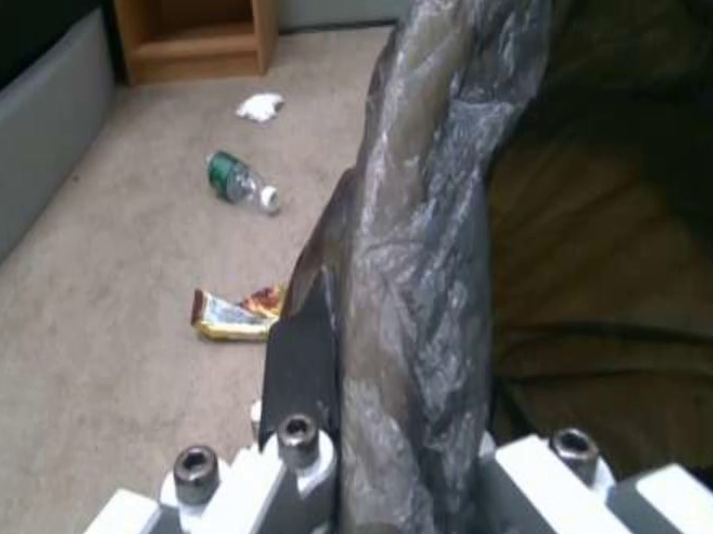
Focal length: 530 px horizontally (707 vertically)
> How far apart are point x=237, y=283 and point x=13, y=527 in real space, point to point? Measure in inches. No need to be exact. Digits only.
15
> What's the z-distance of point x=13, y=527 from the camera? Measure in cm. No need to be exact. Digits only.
52
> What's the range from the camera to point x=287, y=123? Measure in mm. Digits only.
1233
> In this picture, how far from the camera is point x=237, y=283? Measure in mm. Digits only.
813
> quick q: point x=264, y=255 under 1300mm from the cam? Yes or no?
yes
